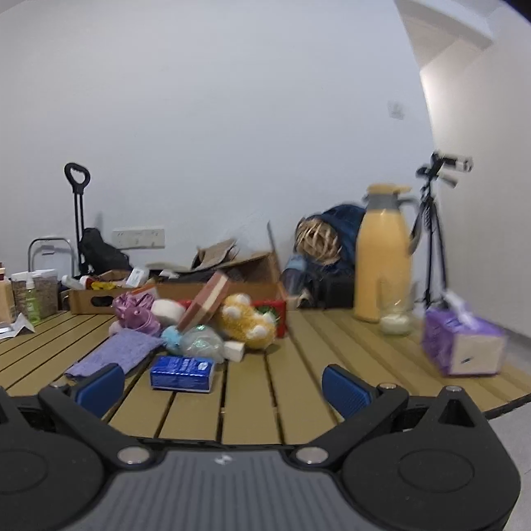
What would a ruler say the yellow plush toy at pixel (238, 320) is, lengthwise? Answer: ~9.7 cm
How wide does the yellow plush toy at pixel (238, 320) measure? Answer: ~5.7 cm
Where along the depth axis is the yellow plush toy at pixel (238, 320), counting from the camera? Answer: ~45.2 cm
